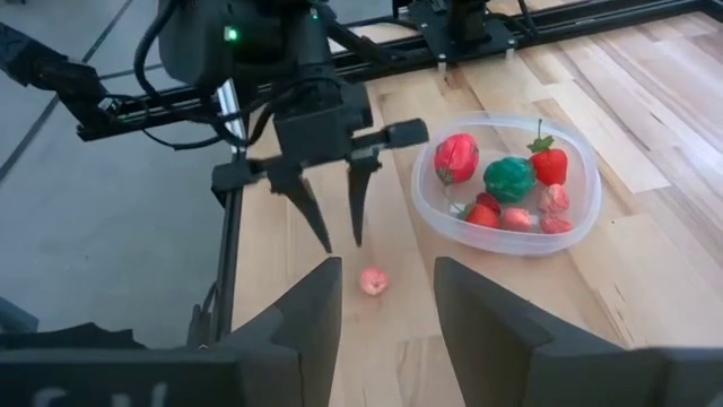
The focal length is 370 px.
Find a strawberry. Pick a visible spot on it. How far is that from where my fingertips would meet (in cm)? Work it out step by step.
Where the fingertips would meet: at (392, 268), depth ≈ 10.9 cm
Strawberry: at (548, 158), depth ≈ 37.8 cm
Forward = object depth - fingertip depth = 37.8 - 10.9 = 26.9 cm
Right of the fingertips ≈ 18.8 cm
Down from the fingertips ≈ -6.8 cm
Total distance = √(forward² + right² + down²) = √(26.9² + 18.8² + (-6.8)²) = 33.5 cm
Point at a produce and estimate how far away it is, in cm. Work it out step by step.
Position in the image: (458, 152)
Edge pixels: (456, 133), (456, 182)
Apparent size = 182 - 133 = 49 px
Physical size ≈ 5.3 cm
Distance = focal length × physical size / apparent size = 370 × 5.3 / 49 = 40.0 cm
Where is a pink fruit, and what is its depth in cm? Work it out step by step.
Position in the image: (373, 278)
Edge pixels: (363, 271), (383, 291)
Apparent size = √((383 - 363)² + (291 - 271)²) = 28 px
Physical size ≈ 2.7 cm
Distance = focal length × physical size / apparent size = 370 × 2.7 / 28 = 35.7 cm
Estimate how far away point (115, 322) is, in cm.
135.6
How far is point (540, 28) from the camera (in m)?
0.578
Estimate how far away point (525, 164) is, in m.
0.368
